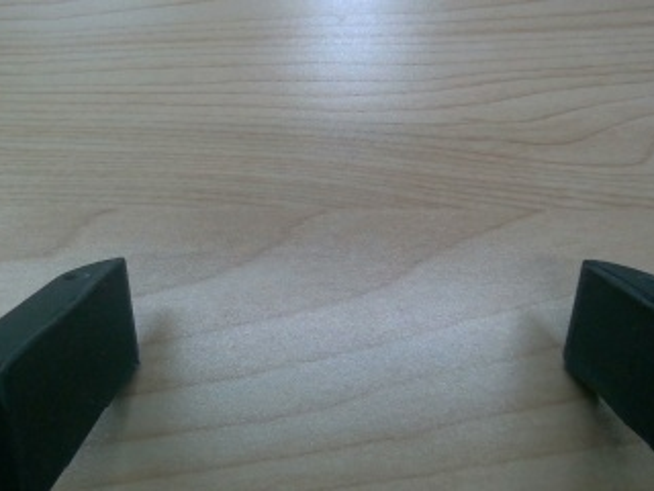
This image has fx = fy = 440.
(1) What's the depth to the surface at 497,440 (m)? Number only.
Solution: 0.088
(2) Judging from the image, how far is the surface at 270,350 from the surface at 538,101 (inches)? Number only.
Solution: 4.1
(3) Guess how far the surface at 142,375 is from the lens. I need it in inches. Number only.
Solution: 3.6
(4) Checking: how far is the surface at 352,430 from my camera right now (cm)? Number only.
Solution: 8.8
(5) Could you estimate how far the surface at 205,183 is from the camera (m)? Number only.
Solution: 0.115
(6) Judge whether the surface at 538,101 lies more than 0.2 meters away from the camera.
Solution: no
